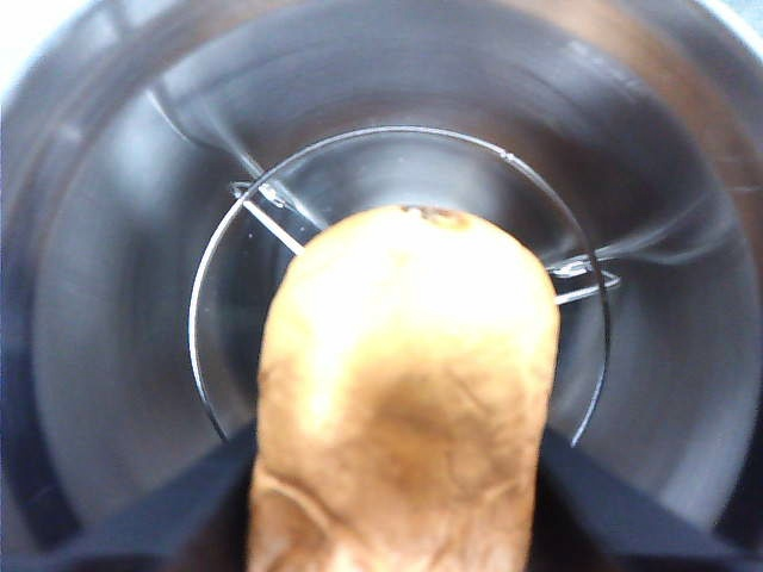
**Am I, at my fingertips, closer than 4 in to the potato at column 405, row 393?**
yes

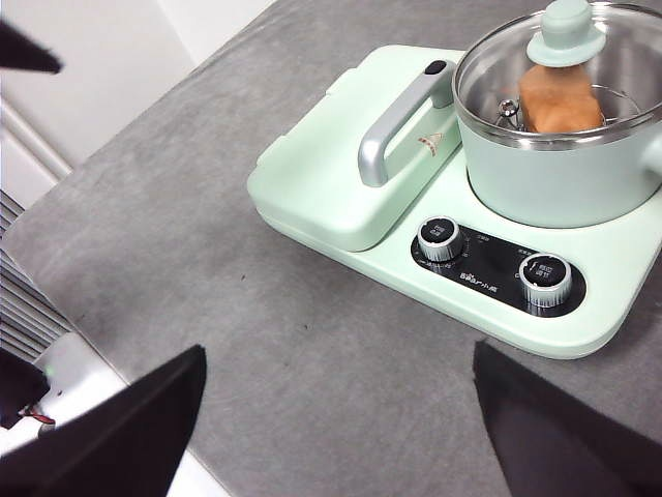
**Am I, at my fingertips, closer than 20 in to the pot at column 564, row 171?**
yes

